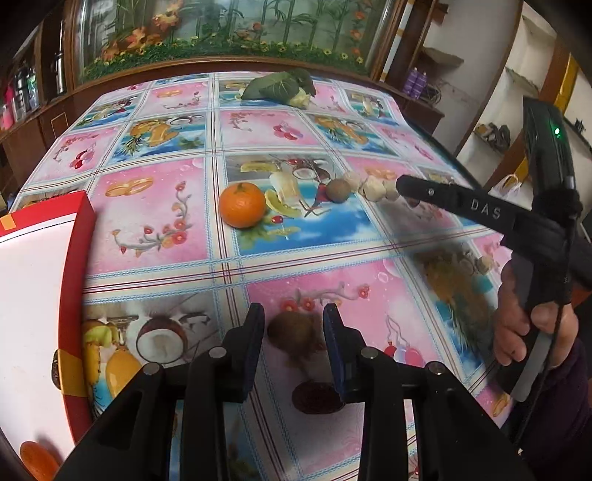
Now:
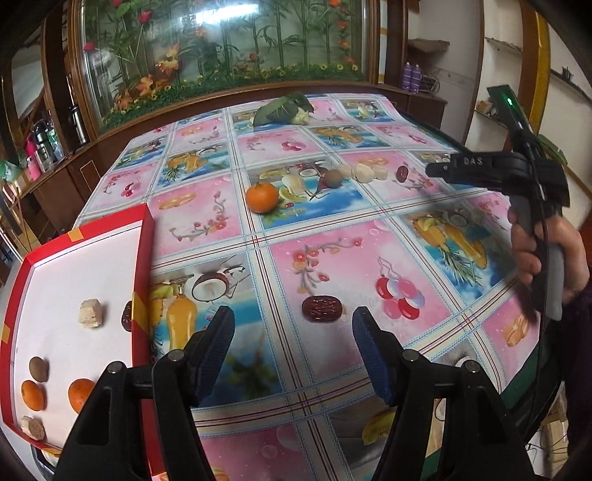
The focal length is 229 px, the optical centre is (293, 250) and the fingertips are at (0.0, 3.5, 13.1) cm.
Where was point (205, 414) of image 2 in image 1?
out of view
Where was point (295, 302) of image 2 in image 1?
[281, 379]
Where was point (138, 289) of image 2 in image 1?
[65, 326]
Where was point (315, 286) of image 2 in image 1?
[308, 358]
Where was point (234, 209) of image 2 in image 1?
[201, 213]
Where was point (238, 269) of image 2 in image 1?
[200, 320]
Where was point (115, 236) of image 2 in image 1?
[48, 230]
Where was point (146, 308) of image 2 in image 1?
[79, 355]
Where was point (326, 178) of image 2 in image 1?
[330, 189]
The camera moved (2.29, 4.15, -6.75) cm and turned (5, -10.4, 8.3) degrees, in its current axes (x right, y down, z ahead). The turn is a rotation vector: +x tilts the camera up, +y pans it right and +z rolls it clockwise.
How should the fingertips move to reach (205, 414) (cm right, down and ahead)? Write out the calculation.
In image 1: out of view, so can't triangulate
Depth: about 11.4 cm
Right of the camera: about -5.9 cm
Down from the camera: about 10.9 cm
Offset = (right, down, depth) - fingertips = (-5.9, 10.9, 11.4) - (0.0, 3.5, 13.1) = (-5.9, 7.4, -1.7) cm
Between the fingers? no
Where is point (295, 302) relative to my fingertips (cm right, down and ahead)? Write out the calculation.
In image 1: (281, 379)
Lens distortion: too large to triangulate
Depth: about 17.3 cm
Right of the camera = (x - centre x) * depth / focal length = (295 - 293) * 17.3 / 229 = 0.2 cm
Down from the camera = (y - centre y) * depth / focal length = (302 - 250) * 17.3 / 229 = 3.9 cm
Offset = (right, down, depth) - fingertips = (0.2, 3.9, 17.3) - (0.0, 3.5, 13.1) = (0.2, 0.4, 4.2) cm
Between the fingers? no
